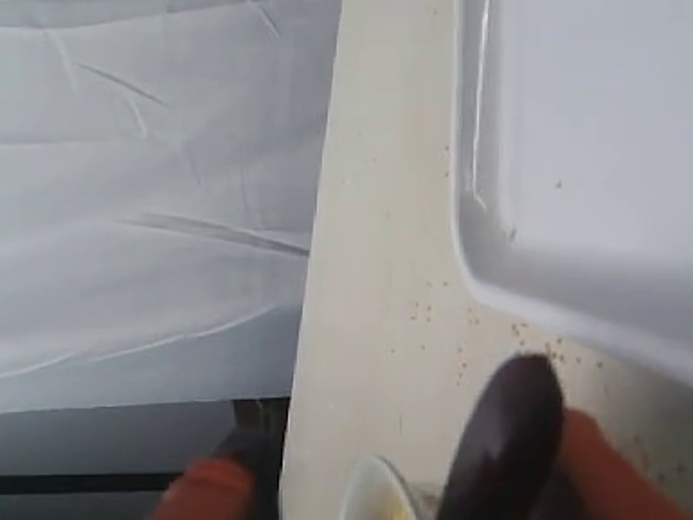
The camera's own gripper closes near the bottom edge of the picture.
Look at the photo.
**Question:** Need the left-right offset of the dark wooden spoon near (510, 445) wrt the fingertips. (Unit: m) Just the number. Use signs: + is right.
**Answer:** 0.010

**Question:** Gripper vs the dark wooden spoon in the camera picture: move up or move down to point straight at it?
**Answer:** up

